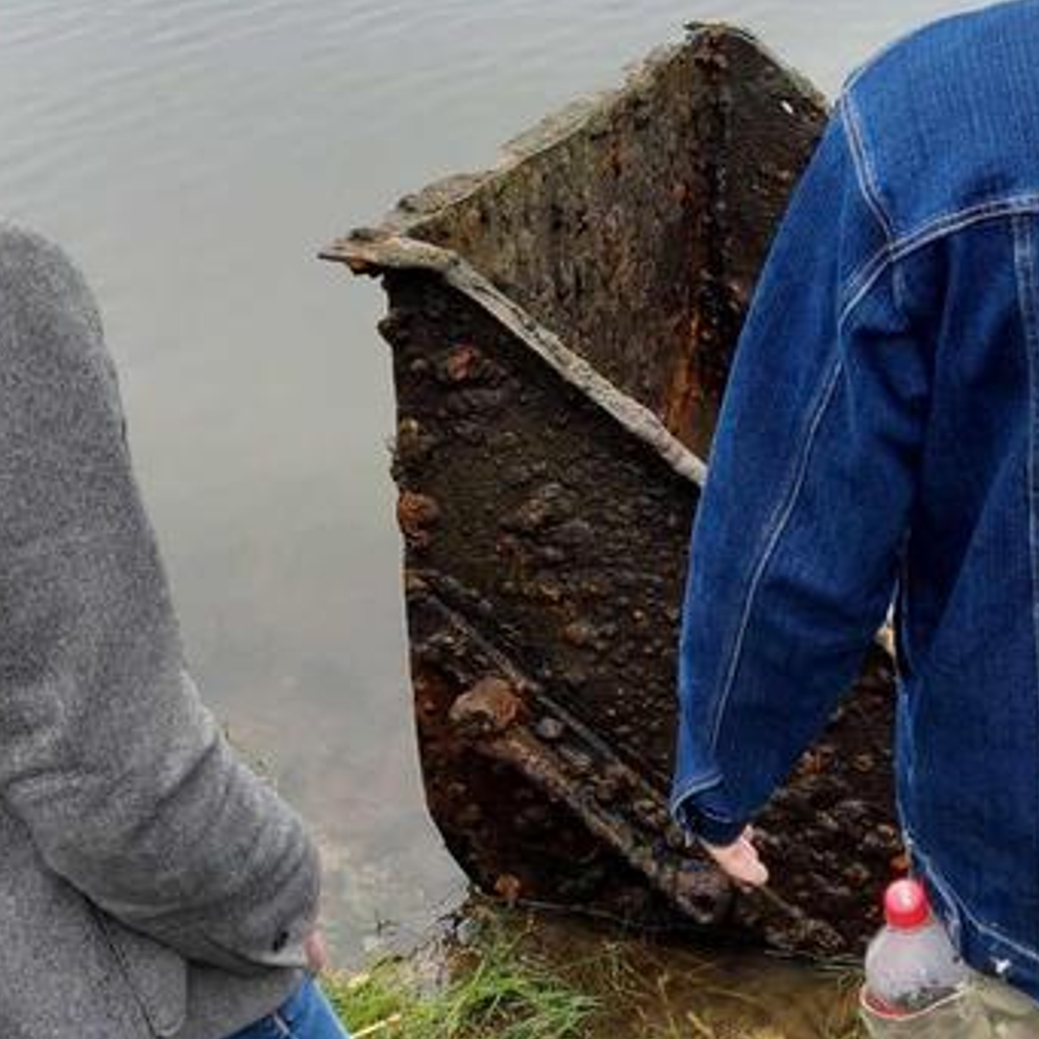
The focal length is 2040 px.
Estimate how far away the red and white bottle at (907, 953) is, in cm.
198.6
